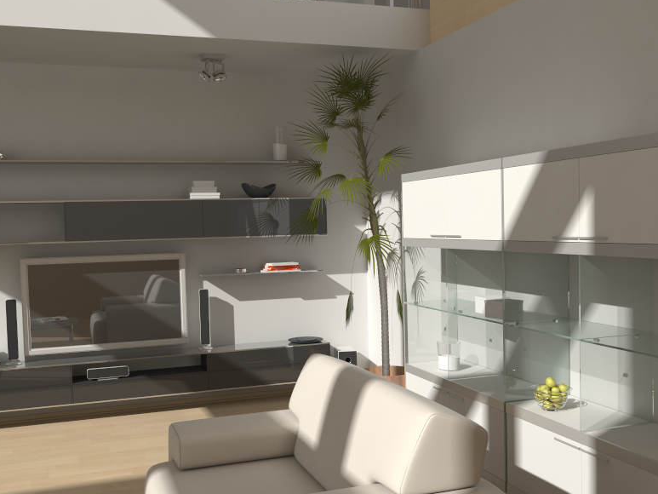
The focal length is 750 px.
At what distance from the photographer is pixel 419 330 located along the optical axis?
5.05 m

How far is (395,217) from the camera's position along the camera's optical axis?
6.06 m

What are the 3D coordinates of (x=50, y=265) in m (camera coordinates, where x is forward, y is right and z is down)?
(5.71, -2.10, 0.14)

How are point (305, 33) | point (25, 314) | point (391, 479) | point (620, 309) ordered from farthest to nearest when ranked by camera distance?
point (25, 314) > point (305, 33) > point (620, 309) > point (391, 479)

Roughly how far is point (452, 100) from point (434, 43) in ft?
1.64

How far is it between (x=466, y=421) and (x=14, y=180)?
4442 mm

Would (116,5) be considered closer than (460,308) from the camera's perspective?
No

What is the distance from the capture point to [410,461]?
2.36 meters

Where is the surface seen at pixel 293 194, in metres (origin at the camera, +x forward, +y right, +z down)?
(6.42, -0.30, -0.44)

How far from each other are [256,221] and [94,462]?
2.22m

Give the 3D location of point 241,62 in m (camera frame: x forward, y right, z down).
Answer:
(5.86, -0.68, -1.42)

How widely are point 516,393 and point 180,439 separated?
1.76 meters

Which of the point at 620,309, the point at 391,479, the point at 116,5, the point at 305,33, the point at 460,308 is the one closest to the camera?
the point at 391,479

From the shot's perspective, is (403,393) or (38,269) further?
(38,269)

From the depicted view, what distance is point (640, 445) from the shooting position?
310 centimetres

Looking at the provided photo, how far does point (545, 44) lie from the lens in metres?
4.13

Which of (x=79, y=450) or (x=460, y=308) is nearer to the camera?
(x=460, y=308)

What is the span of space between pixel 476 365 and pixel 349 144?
2.72 meters

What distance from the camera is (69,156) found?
5825mm

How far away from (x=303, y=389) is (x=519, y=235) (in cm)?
131

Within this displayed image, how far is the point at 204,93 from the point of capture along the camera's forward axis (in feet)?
20.2

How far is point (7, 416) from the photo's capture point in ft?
18.7

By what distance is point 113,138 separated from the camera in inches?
234
